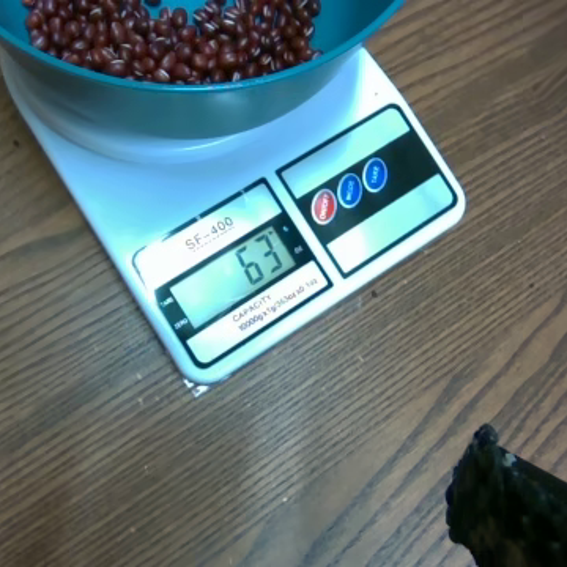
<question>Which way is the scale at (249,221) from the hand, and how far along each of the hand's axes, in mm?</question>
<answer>12 mm to the right; 0 mm up; 139 mm forward.</answer>
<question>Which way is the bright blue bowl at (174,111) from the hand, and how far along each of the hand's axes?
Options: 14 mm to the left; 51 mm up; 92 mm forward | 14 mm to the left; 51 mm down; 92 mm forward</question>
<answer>14 mm to the left; 51 mm up; 92 mm forward</answer>
